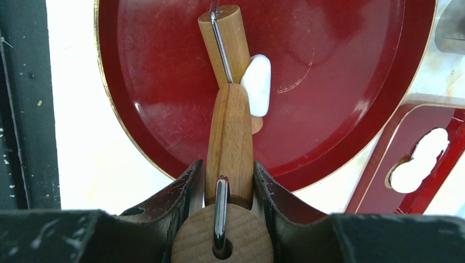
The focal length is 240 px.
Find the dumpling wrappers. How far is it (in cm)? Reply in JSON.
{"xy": [422, 159], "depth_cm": 35.9}
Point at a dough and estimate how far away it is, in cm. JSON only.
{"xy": [256, 85], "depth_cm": 17.8}
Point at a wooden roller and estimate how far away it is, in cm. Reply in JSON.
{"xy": [229, 131], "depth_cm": 13.5}
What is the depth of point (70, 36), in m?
0.17
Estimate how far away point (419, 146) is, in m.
0.35
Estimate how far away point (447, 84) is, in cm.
31.1
